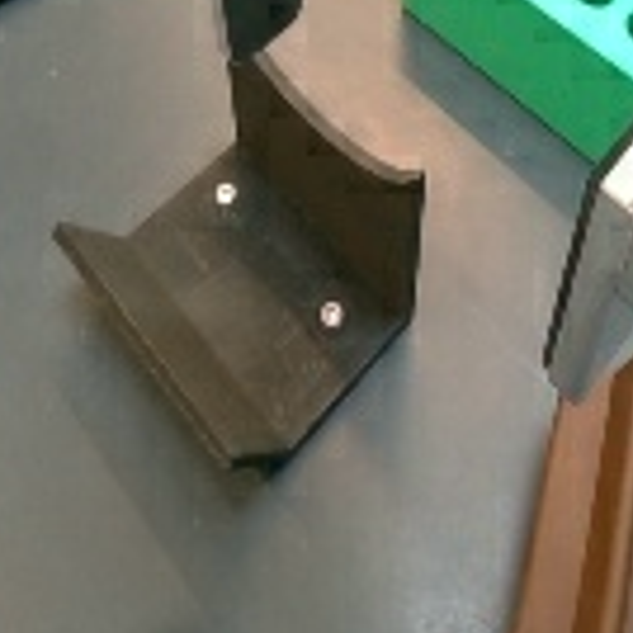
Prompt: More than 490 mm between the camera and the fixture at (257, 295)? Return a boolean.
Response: False

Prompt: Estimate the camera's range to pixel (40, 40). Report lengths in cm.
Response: 43.6 cm

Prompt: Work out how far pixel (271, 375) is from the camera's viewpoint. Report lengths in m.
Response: 0.324 m

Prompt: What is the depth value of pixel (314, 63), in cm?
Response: 42.1 cm

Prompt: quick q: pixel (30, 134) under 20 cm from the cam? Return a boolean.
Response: False

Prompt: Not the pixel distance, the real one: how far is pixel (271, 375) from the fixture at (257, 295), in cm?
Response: 3.3 cm

